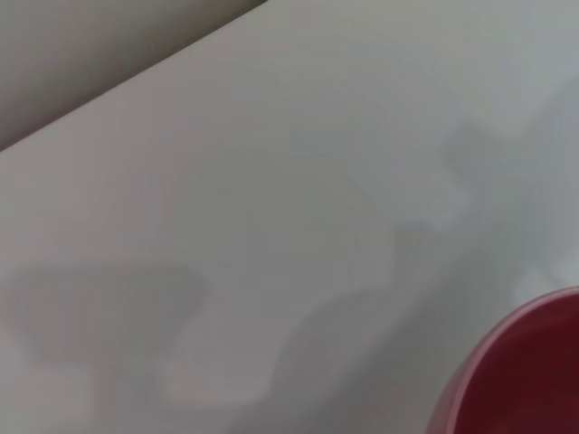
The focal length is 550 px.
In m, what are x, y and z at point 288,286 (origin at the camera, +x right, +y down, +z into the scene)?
(0.003, 0.039, 0.319)

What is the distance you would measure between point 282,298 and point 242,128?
122mm

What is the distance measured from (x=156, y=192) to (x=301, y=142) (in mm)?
102

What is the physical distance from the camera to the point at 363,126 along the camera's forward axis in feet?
1.25

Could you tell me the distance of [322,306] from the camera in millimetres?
316

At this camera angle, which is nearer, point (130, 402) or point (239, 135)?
point (130, 402)

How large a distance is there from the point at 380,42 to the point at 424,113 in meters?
0.07

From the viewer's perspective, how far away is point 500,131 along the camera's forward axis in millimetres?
396

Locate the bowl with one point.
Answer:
(525, 381)

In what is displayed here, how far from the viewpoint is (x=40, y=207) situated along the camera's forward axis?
1.058 ft

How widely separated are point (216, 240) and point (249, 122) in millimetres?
91

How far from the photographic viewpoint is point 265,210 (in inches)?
13.40

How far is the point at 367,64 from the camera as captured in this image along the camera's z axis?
1.345 ft

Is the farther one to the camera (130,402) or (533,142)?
(533,142)

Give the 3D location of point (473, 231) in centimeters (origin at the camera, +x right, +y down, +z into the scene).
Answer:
(12.1, 0.8, 35.3)

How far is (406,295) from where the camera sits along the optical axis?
326 millimetres

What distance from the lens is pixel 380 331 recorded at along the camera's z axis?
1.029 feet
